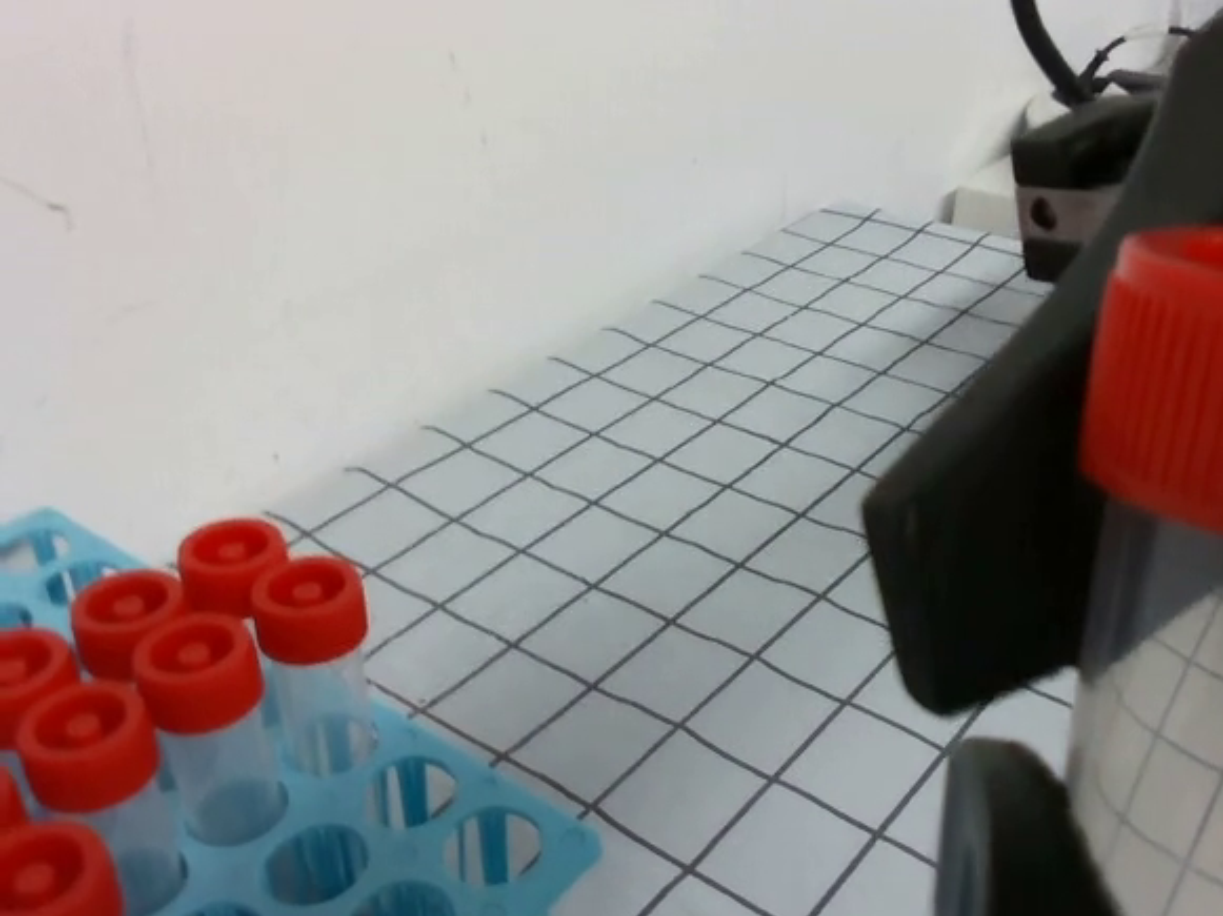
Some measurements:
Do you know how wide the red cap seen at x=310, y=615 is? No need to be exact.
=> 29 millimeters
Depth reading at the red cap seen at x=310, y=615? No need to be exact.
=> 348 millimeters
